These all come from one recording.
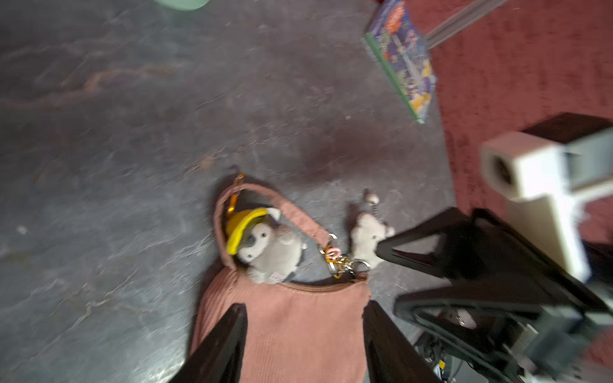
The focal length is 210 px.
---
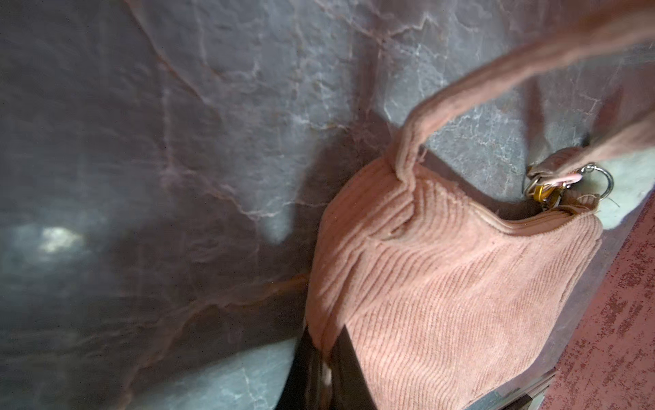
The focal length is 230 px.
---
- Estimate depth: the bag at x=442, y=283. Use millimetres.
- 110 millimeters
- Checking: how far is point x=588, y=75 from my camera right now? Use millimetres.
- 164 millimeters
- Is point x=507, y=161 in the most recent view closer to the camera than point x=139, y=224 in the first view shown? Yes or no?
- yes
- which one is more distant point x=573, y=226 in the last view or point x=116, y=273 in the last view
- point x=573, y=226 in the last view
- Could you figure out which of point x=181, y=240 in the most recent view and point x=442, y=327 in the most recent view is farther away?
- point x=442, y=327 in the most recent view
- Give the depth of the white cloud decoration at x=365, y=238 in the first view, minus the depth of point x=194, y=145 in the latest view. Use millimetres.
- 285 millimeters
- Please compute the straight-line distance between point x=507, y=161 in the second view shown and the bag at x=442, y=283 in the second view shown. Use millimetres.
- 91 millimeters
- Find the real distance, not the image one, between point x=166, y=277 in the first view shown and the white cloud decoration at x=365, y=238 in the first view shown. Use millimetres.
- 269 millimeters
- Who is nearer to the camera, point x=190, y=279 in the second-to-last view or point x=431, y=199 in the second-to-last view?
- point x=190, y=279 in the second-to-last view
